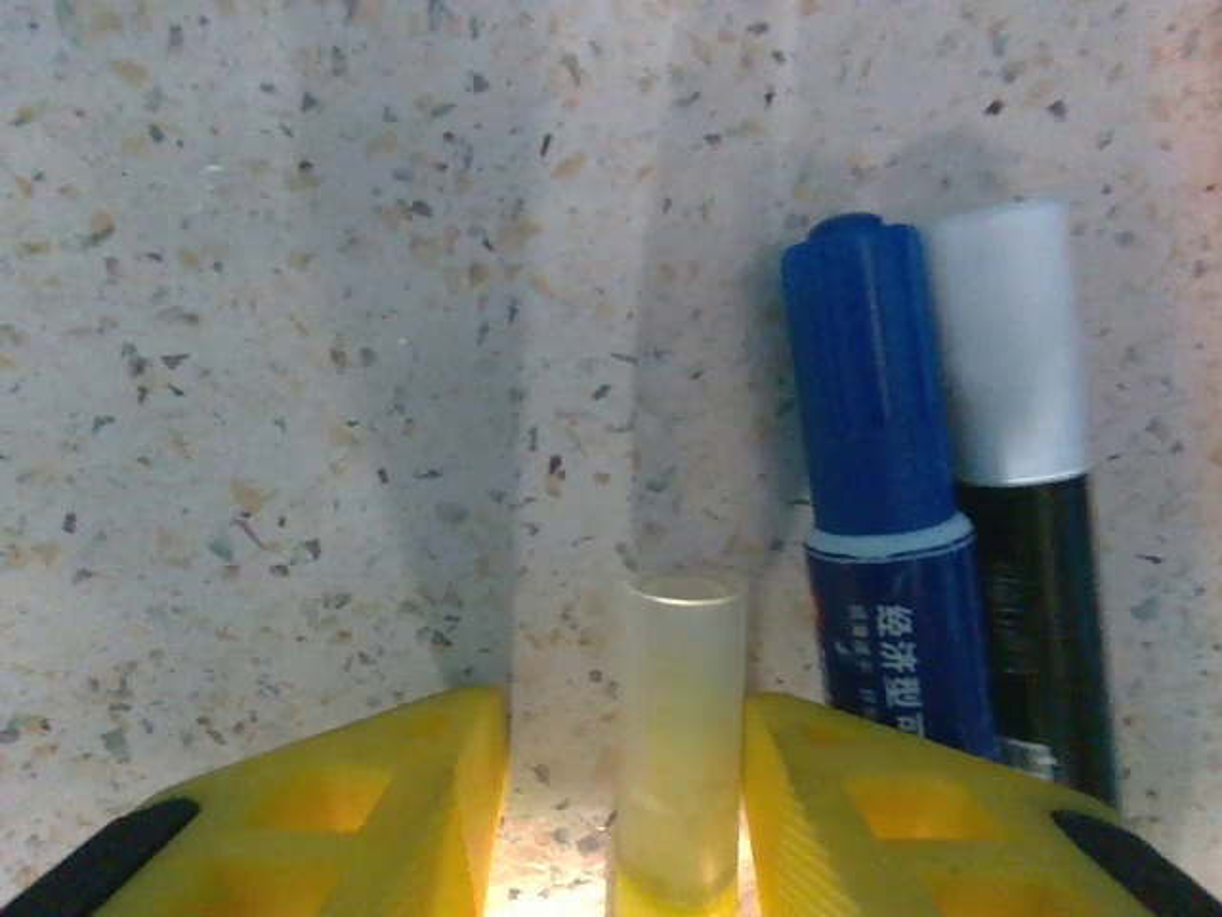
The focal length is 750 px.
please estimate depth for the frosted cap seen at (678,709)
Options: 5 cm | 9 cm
9 cm
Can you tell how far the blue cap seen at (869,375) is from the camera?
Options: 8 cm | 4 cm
8 cm
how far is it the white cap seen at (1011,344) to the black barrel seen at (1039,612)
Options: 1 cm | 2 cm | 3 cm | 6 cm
3 cm
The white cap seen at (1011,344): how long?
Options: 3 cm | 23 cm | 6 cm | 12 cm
3 cm
